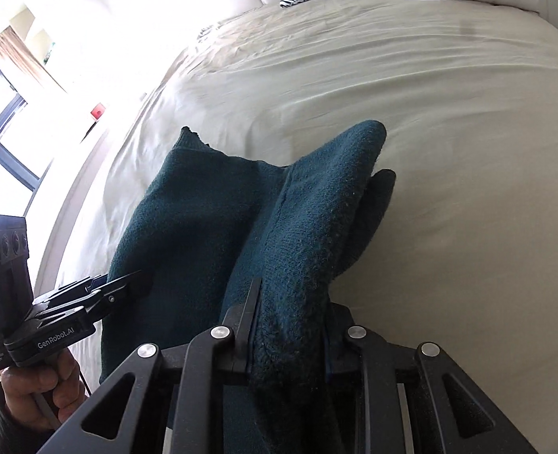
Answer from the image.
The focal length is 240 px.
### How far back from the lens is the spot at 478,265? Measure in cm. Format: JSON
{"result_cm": 20.2}

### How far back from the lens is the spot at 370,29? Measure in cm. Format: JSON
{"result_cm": 51.1}

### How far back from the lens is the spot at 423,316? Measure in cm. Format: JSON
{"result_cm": 21.0}

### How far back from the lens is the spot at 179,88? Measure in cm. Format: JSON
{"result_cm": 80.4}

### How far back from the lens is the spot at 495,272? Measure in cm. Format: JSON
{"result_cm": 18.8}

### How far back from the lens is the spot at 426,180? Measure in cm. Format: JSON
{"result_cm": 27.1}

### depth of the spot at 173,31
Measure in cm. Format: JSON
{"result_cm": 144.7}

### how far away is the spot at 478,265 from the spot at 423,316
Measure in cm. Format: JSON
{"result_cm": 8.6}

